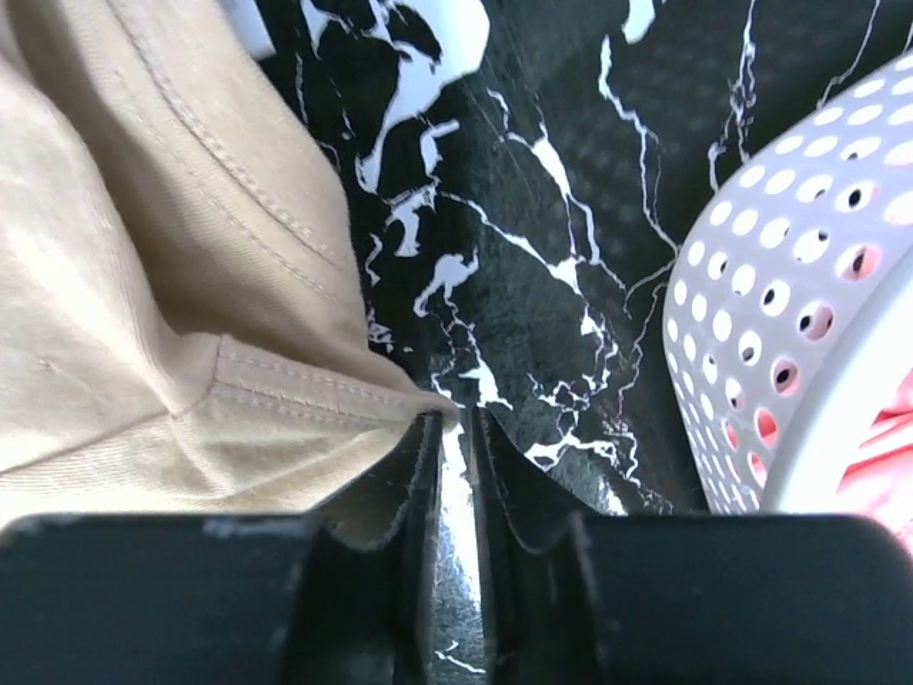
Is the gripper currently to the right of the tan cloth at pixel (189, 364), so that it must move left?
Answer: yes
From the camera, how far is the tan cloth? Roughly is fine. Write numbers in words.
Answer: thirteen centimetres
